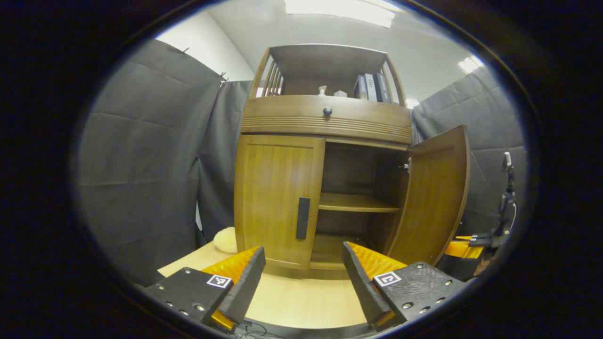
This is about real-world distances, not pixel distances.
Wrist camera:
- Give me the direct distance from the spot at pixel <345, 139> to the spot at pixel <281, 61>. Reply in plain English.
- Around 71.1 cm.
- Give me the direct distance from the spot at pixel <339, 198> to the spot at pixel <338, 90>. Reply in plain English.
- Around 75.1 cm.
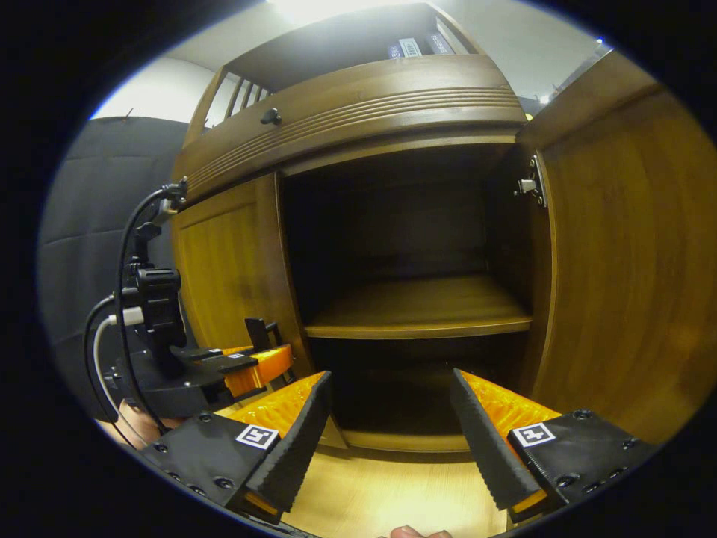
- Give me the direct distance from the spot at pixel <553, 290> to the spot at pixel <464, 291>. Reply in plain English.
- Around 20.2 cm.
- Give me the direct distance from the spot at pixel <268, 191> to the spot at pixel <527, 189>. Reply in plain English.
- Around 27.6 cm.
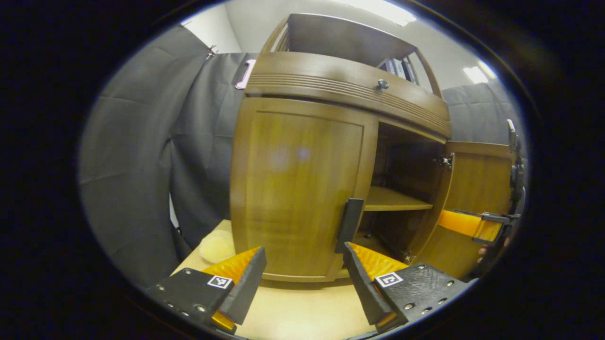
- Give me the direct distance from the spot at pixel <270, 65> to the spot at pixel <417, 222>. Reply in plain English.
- Around 70.4 cm.
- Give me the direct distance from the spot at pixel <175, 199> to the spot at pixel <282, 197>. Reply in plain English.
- Around 90.3 cm.
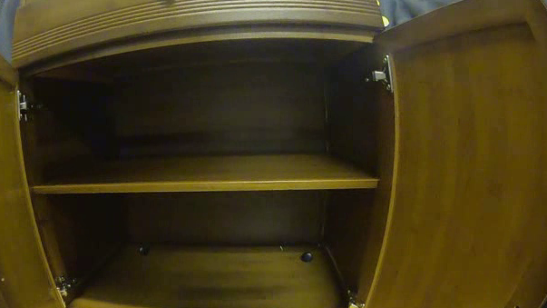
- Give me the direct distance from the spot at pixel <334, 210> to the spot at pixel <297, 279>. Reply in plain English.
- Around 19.2 cm.
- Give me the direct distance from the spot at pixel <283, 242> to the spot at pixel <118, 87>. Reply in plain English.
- Around 62.6 cm.
